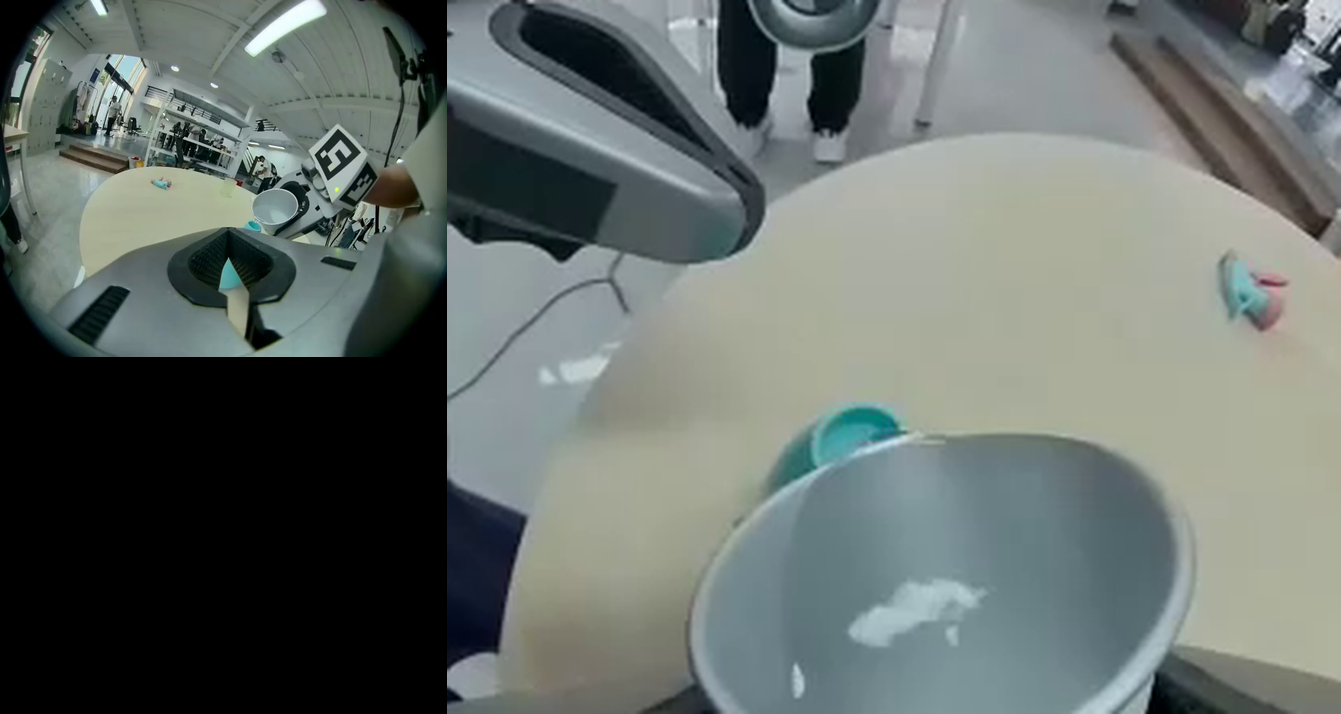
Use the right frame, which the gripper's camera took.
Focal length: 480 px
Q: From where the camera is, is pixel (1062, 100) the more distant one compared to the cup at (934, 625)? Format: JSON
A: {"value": true}
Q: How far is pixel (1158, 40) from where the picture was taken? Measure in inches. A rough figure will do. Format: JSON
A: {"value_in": 104}
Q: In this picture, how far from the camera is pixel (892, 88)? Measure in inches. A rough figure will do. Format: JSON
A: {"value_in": 79}
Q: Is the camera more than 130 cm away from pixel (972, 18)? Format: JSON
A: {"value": true}
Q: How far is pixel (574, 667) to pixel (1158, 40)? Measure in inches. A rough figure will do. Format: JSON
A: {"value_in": 150}
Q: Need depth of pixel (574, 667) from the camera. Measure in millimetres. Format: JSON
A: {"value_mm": 179}
